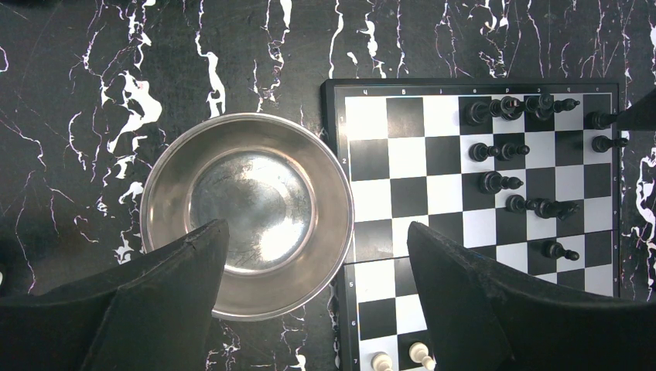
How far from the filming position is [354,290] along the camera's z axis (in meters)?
0.264

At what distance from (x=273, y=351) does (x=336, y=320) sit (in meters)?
0.056

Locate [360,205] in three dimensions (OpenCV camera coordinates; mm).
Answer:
(30, 12, 261)

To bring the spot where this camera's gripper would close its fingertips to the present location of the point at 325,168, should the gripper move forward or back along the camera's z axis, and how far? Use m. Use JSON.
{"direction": "forward", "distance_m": 0.091}

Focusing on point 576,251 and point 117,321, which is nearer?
point 117,321

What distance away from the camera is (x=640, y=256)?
343 millimetres

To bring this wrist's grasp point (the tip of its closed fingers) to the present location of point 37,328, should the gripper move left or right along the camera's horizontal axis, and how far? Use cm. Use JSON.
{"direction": "left", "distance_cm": 4.1}

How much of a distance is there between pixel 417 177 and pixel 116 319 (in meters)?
0.236

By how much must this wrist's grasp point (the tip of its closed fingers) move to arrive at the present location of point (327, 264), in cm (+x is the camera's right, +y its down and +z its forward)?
(0.6, 3.7, 9.2)

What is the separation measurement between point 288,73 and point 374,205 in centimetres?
12.3

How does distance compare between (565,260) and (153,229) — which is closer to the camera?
(153,229)

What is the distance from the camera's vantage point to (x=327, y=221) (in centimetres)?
25.4

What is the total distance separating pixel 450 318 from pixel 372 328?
0.602 ft

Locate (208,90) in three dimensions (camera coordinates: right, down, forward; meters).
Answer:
(-0.084, -0.074, 0.249)

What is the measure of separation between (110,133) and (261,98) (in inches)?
4.36

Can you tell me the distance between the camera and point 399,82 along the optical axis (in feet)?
0.860

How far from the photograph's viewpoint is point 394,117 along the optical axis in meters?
0.263

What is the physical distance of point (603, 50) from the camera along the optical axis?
12.64 inches

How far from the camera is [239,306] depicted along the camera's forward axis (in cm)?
22.8

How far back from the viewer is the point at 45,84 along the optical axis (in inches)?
8.95

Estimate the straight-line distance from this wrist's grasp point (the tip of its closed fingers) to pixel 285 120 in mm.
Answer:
97

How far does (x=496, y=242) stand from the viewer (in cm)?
28.7

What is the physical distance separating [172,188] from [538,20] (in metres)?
0.348

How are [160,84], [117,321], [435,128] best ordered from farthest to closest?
[435,128] → [160,84] → [117,321]

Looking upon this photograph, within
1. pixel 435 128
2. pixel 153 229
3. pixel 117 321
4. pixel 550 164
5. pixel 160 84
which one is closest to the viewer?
pixel 117 321

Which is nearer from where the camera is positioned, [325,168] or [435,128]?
[325,168]

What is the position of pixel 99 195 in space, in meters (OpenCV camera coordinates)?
(-0.159, 0.005, 0.238)
